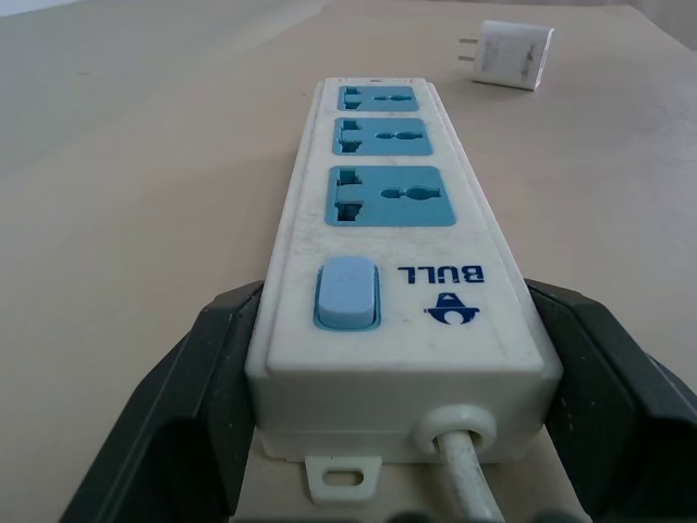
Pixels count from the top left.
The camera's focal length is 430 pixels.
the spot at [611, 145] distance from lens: 0.22m
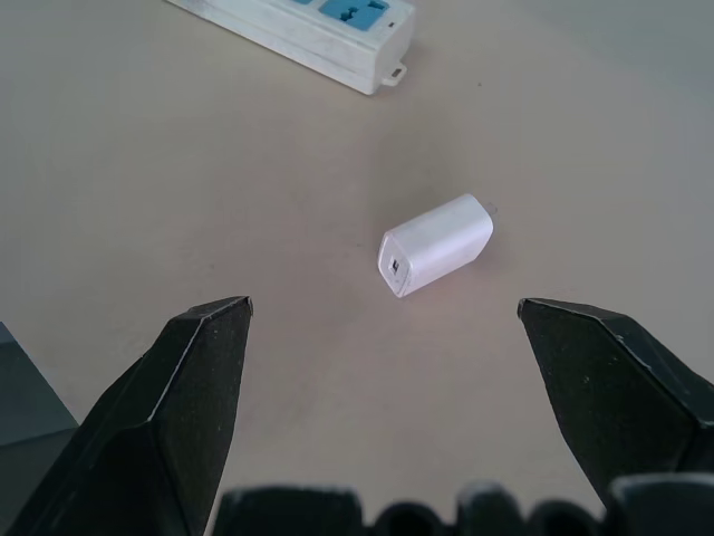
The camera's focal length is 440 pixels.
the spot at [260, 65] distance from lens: 0.28m
